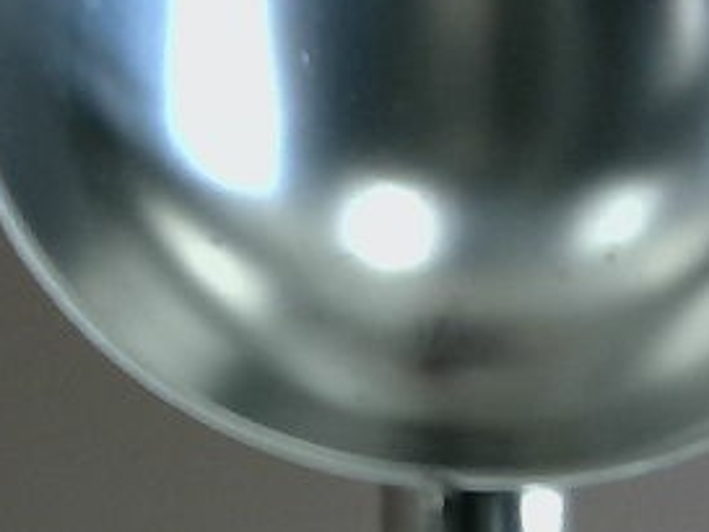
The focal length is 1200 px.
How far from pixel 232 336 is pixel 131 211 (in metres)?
0.016

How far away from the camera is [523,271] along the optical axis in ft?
0.413

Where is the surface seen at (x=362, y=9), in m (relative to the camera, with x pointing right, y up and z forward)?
(0.001, 0.027, 0.128)

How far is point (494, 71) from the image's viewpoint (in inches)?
5.06

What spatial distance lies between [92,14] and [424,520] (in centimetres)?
6.1

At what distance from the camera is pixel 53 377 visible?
0.242 meters

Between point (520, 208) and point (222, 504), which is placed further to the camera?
point (222, 504)

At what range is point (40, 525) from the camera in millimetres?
244

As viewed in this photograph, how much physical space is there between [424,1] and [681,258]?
0.126 feet

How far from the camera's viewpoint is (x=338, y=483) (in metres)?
0.245

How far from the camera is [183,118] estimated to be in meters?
0.125

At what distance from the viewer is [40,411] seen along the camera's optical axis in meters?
0.243

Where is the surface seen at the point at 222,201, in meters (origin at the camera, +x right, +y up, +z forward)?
(-0.014, 0.007, 0.125)

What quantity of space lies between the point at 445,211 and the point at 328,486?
5.09 inches

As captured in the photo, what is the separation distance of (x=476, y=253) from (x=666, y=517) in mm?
142

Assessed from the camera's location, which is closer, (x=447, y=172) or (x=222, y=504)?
(x=447, y=172)

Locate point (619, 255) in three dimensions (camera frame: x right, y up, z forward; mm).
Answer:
(28, 1, 127)

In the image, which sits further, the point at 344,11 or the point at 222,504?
the point at 222,504

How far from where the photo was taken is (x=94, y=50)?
12.3 cm

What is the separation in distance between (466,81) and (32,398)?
0.478 feet

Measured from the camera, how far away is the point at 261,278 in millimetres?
124
